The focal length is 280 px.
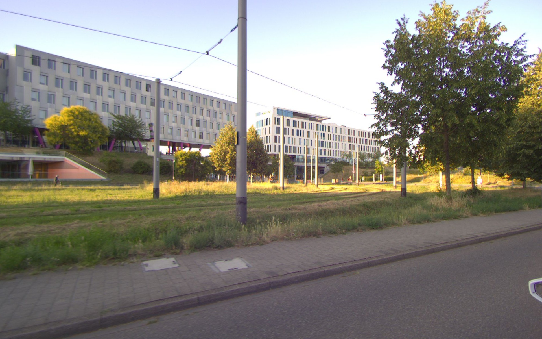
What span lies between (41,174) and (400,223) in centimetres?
5354

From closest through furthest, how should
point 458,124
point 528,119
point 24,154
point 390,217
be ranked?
point 390,217, point 458,124, point 528,119, point 24,154

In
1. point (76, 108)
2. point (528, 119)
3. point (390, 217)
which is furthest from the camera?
point (76, 108)

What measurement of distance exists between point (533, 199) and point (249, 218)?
591 inches

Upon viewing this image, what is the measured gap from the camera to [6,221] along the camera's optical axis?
6544mm

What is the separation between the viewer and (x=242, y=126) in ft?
27.3

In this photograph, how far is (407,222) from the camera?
8252 millimetres

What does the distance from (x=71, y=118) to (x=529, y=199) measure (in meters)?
62.9

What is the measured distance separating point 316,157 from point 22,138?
71.6m

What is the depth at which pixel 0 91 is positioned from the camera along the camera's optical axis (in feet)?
204

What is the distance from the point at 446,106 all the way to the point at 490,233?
5512 mm

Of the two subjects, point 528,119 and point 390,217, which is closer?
point 390,217

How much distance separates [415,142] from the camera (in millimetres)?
11789

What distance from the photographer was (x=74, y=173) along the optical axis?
50.6 metres

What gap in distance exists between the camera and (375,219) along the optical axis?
25.9ft

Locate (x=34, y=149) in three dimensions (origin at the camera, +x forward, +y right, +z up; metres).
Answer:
(50.17, -43.15, 3.88)

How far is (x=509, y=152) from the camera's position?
23.1m

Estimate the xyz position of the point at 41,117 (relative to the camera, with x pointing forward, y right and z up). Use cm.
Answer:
(6101, -5093, 1141)

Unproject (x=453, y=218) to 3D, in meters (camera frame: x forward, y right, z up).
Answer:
(9.11, 5.92, -1.48)

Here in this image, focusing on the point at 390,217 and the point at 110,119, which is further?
the point at 110,119

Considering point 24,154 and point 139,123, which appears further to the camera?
point 139,123

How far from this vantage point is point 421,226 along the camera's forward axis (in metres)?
7.67

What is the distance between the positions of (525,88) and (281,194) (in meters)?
11.0
